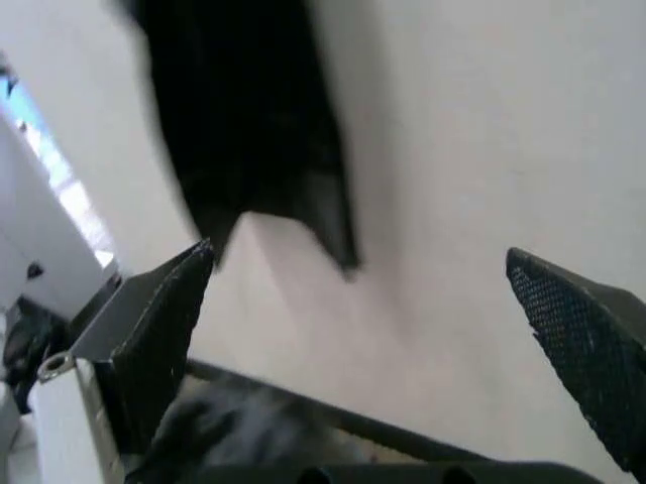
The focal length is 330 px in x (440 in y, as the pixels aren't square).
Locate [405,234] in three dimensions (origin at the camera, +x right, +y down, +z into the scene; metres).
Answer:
(0.098, -0.006, 0.372)

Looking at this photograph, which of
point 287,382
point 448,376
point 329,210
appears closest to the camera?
point 329,210

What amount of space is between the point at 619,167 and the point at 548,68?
0.266ft

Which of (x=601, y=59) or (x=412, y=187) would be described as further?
(x=412, y=187)

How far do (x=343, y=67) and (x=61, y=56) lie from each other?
17.67 inches

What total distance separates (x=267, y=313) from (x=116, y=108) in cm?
33.9

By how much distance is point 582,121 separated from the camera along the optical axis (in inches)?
9.50

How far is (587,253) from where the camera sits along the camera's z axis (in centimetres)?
28.6

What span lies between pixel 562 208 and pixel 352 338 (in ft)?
1.015

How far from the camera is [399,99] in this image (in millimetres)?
299

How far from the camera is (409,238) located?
372mm

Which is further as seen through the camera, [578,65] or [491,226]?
[491,226]

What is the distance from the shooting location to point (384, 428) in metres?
0.587

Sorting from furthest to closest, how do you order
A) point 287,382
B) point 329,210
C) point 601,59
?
1. point 287,382
2. point 329,210
3. point 601,59

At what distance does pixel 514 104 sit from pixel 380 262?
0.659 ft

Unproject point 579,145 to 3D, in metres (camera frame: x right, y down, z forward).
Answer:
(0.201, -0.055, 0.249)

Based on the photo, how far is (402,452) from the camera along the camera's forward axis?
0.589 meters

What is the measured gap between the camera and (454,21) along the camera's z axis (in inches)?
9.75

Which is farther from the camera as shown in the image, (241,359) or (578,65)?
(241,359)

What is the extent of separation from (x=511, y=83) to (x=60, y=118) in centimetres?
70.0

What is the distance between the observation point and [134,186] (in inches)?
22.81

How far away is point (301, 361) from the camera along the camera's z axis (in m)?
0.609

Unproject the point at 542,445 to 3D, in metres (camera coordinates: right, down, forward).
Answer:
(0.296, 0.203, 0.427)
